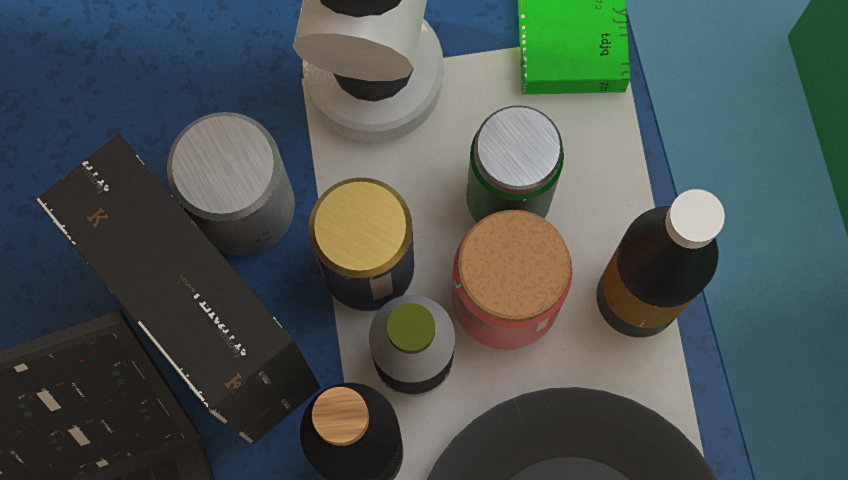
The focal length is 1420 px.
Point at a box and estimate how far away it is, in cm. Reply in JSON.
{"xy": [180, 290], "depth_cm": 80.9}
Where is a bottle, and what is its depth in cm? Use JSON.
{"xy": [352, 434], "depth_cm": 76.3}
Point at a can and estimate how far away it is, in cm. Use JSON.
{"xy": [232, 183], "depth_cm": 92.2}
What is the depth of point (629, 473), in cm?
98.1
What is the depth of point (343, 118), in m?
1.01
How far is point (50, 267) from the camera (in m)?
1.02
